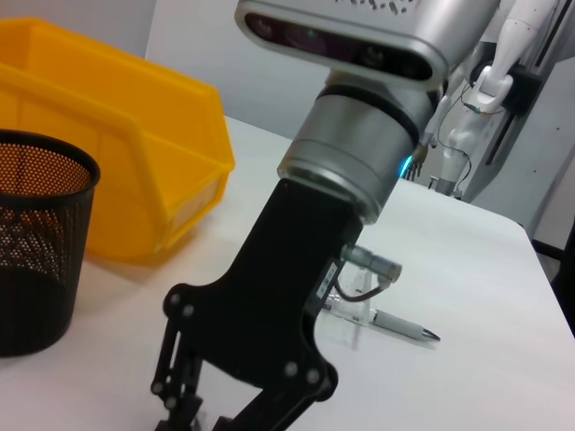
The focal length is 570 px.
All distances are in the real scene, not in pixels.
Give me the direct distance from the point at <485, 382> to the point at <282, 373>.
Roughly 266 millimeters in a straight line.

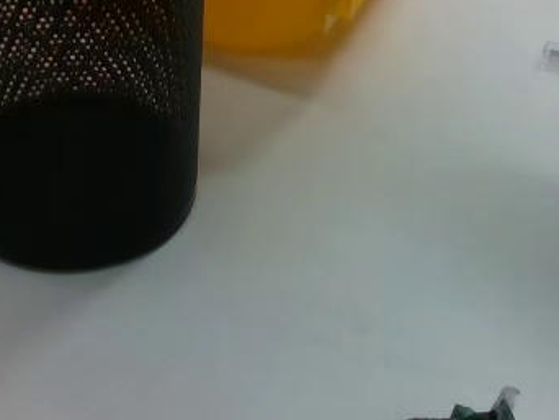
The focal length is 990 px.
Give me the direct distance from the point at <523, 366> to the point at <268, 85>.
Roughly 147 millimeters in a straight line.

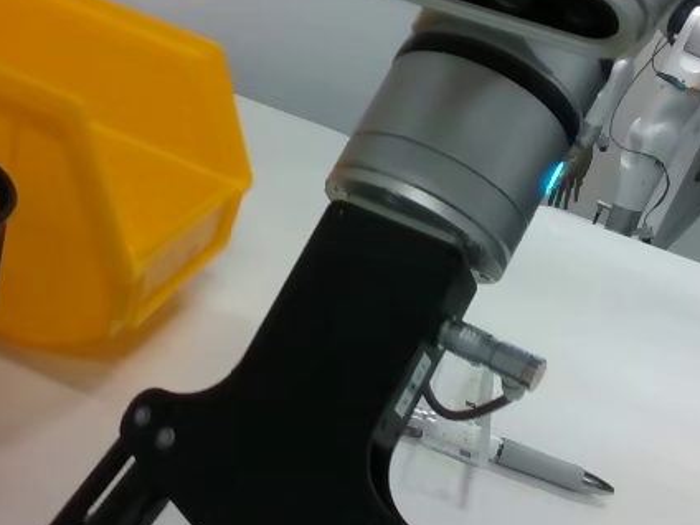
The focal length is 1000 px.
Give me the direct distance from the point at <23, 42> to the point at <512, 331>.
Roughly 315 millimeters in a straight line.

